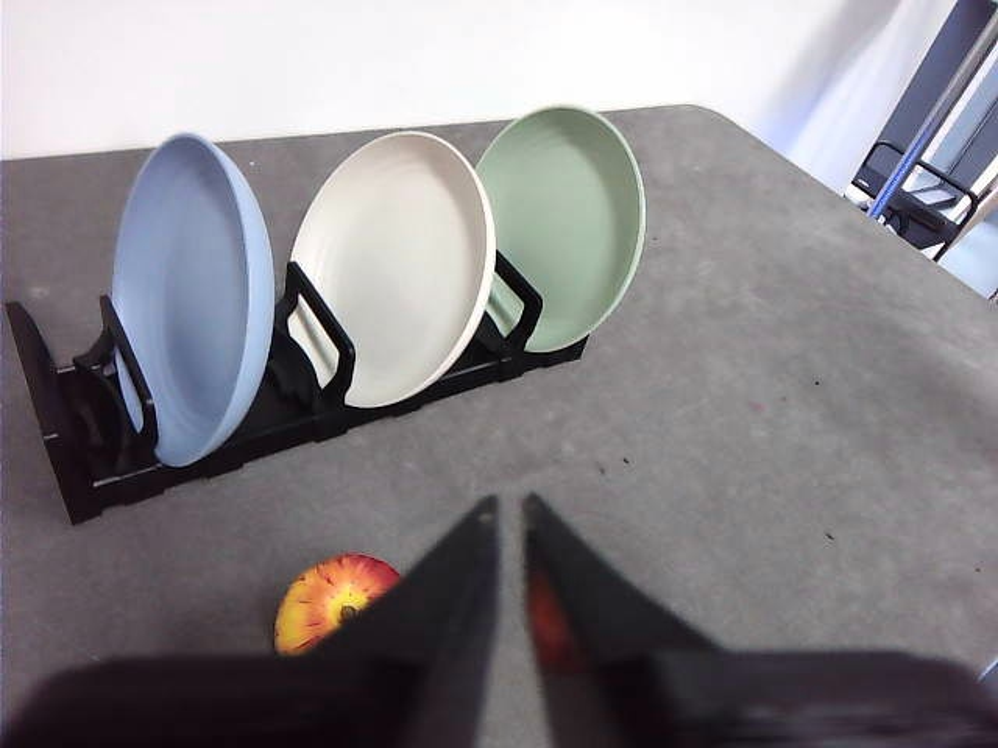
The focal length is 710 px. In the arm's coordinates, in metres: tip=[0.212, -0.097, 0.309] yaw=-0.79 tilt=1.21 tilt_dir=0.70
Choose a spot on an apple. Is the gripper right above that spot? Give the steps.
Apple: at (331, 600)
Spot straight below the gripper: below the picture
Error right in the picture ≈ -0.046 m
Error up in the picture ≈ 0.121 m
Picture right, in the arm's axes = (cos(yaw), sin(yaw)) = (cos(-0.79), sin(-0.79)) = (0.704, -0.710)
Picture up, in the arm's axes = (-sin(yaw), cos(yaw)) = (0.710, 0.704)
Move = error right × picture right + error up × picture up = -0.046 × (0.704, -0.710) + 0.121 × (0.710, 0.704) = (0.054, 0.118) m
Target = tip + move = (0.212, -0.097) + (0.054, 0.118) = (0.266, 0.021) m
Length of the move = √(0.054² + 0.118²) = 0.130 m
Lined up (within 0.02 m)? 0.130 ≥ 0.02, so no
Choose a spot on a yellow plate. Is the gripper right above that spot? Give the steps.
Yellow plate: at (396, 264)
Spot straight below the gripper: below the picture
Error right in the picture ≈ -0.046 m
Error up in the picture ≈ 0.384 m
Picture right, in the arm's axes = (cos(yaw), sin(yaw)) = (cos(-0.79), sin(-0.79)) = (0.704, -0.710)
Picture up, in the arm's axes = (-sin(yaw), cos(yaw)) = (0.710, 0.704)
Move = error right × picture right + error up × picture up = -0.046 × (0.704, -0.710) + 0.384 × (0.710, 0.704) = (0.240, 0.303) m
Target = tip + move = (0.212, -0.097) + (0.240, 0.303) = (0.452, 0.206) m
Length of the move = √(0.240² + 0.303²) = 0.387 m
Lined up (within 0.02 m)? 0.387 ≥ 0.02, so no
